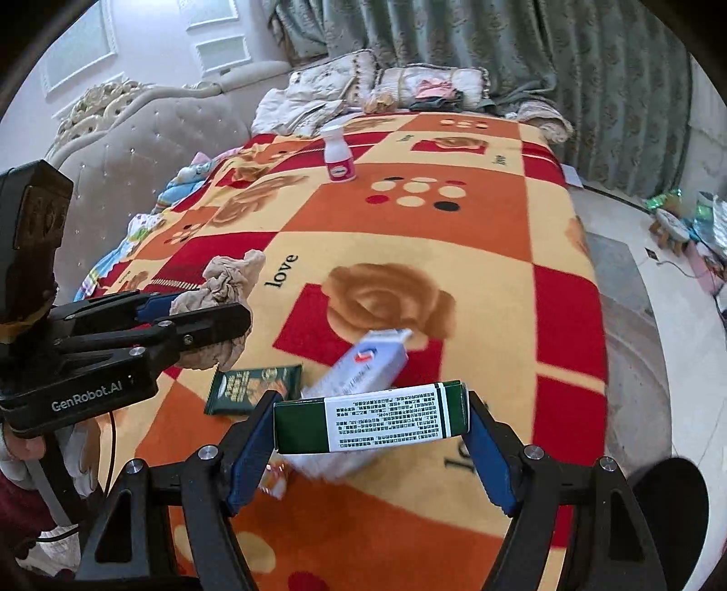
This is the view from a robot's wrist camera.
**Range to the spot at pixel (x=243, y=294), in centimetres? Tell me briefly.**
Depth: 14.5 cm.

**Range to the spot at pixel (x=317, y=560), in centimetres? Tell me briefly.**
Depth: 14.1 cm.

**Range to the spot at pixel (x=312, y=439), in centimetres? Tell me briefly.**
Depth: 9.3 cm.

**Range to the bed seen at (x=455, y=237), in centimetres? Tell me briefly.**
Depth: 31.1 cm.

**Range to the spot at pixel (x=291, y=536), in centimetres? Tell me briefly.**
Depth: 15.4 cm.

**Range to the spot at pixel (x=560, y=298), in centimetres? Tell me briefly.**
Depth: 23.4 cm.

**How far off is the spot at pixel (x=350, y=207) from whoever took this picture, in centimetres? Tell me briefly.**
38.8 cm.

